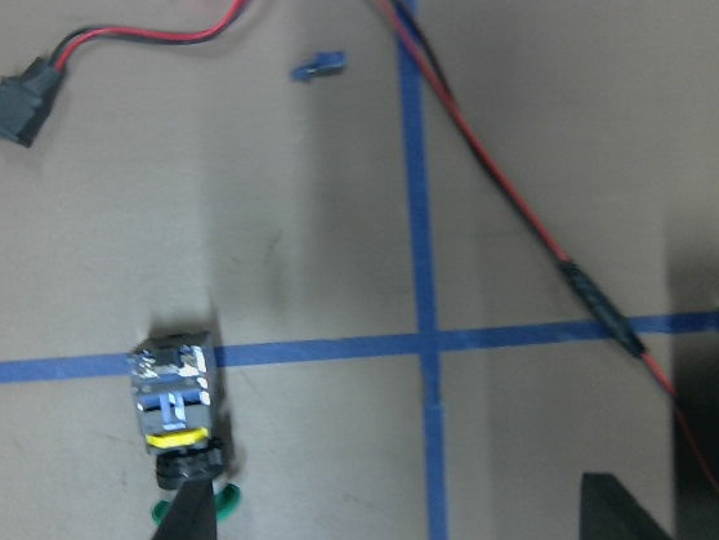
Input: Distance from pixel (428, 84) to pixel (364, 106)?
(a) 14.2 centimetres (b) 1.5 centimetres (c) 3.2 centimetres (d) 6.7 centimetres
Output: (c)
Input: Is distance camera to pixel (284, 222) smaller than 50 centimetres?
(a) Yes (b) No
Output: (a)
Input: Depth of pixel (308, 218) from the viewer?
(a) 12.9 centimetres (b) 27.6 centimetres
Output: (b)
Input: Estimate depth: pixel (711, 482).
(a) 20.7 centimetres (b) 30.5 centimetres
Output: (b)
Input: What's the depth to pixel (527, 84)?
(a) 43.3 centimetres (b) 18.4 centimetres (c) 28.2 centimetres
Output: (c)
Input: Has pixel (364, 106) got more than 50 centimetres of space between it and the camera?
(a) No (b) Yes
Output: (a)
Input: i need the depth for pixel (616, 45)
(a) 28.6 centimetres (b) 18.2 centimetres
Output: (a)
